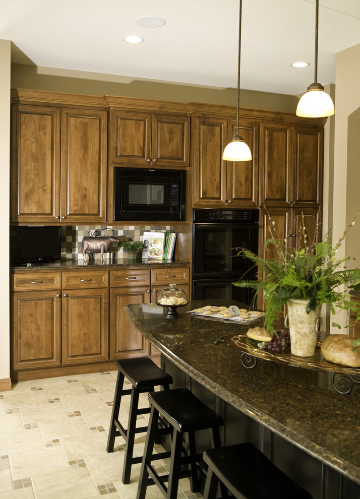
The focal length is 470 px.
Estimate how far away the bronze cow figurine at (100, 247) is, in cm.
447.3
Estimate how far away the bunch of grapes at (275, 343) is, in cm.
187.3
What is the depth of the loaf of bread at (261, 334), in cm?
188.9
